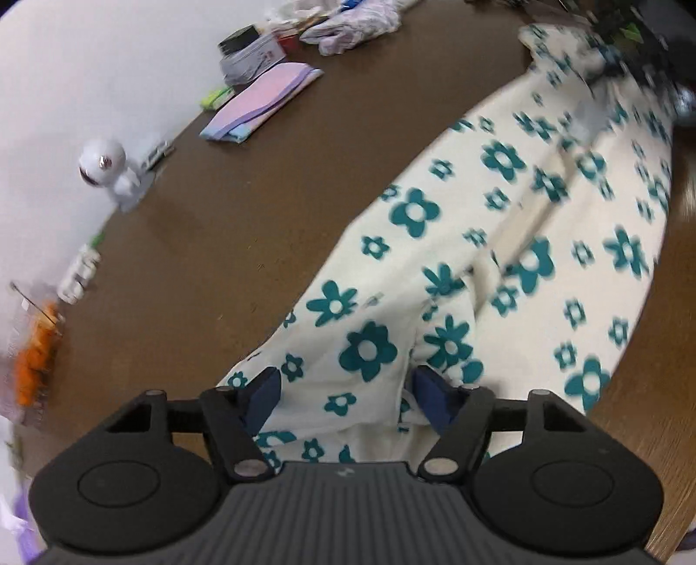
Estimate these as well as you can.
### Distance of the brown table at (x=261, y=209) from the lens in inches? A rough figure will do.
11 inches

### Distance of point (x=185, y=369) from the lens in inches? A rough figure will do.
9 inches

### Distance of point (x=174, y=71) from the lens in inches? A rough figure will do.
17 inches

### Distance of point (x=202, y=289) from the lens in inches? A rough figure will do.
10 inches

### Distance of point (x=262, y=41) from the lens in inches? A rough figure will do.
18 inches

